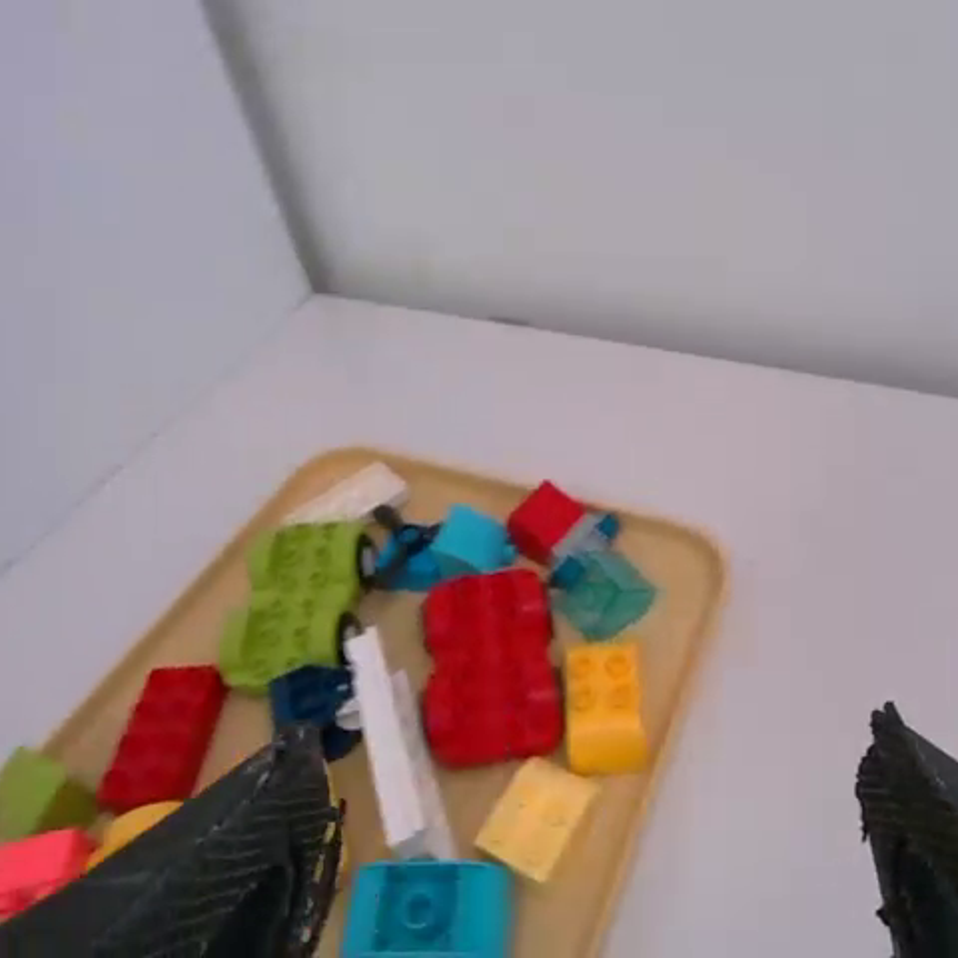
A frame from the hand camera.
Reading the picture like a line of English text, which of the dark blue block near <308, 703> or the orange-yellow block near <607, 703> would you reach last?
the orange-yellow block
From which side should air be blown at the large green block near <300, 601> to move it toward the photo's middle, right or left?
left
Pulling the large green block near <300, 601> to centre it in the picture: is the leading edge its right or left side?
right
A vertical partition drawn in the image halfway between the small green block near <38, 797> and the dark blue block near <308, 703> splits the picture in two. Which part holds the dark blue block near <308, 703>: left or right?
right
If the image were rotated 180 degrees, which side of the teal block near <428, 913> would the small green block near <38, 797> be on, right or left?
right
To lose sight of the dark red block near <164, 737> as quickly as possible by panning, which way should the camera go, right or left?
right
